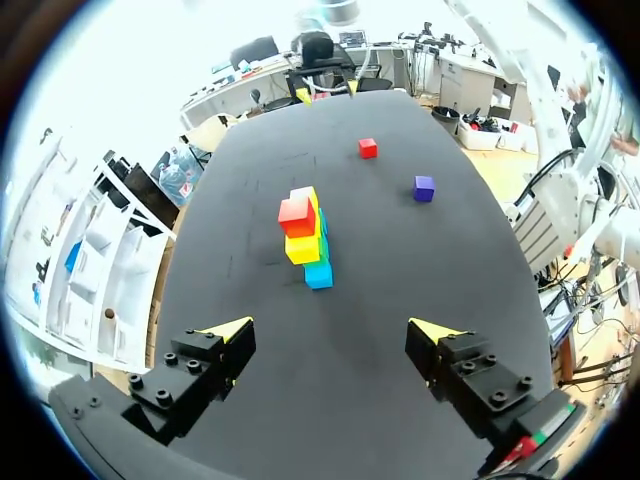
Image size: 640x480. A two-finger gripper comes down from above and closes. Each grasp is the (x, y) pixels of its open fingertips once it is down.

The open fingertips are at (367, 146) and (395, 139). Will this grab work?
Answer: No

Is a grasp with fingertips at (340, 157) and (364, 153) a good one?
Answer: No

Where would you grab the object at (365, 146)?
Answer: [[355, 154], [379, 150]]

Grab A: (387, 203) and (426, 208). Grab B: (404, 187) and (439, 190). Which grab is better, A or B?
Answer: B

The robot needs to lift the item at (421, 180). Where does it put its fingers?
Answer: [[407, 191], [437, 194]]

